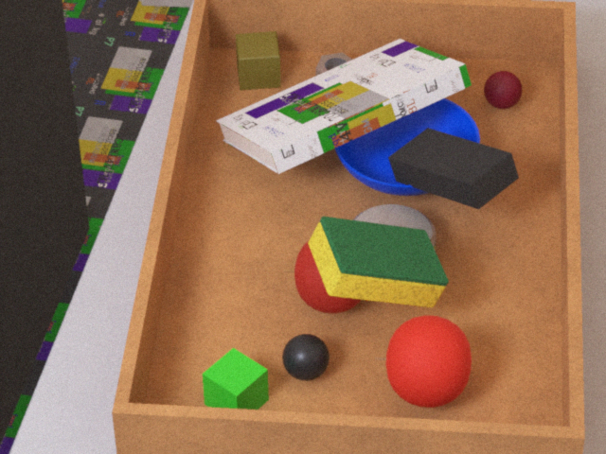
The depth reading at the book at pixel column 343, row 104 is 2.0 meters.
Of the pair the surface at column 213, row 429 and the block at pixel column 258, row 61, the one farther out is the block at pixel column 258, row 61.
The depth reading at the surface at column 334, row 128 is 2.0 meters.
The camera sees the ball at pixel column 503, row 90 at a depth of 2.1 meters.
